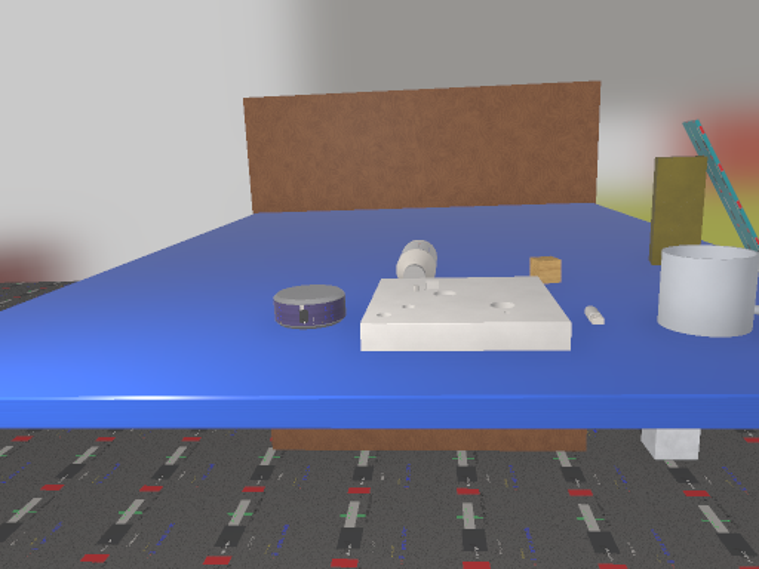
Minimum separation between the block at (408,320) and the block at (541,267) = 8.0 centimeters
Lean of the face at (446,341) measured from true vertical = 0°
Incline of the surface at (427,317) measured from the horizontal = 2°
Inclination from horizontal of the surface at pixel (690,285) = 90°
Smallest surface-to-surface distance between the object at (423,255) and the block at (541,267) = 13.7 centimeters
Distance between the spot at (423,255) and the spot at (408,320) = 25.2 centimeters
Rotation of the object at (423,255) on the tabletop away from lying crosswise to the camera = 84°
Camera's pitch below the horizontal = 13°
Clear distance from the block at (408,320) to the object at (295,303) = 3.4 centimeters
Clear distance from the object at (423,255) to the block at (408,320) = 1.2 centimeters
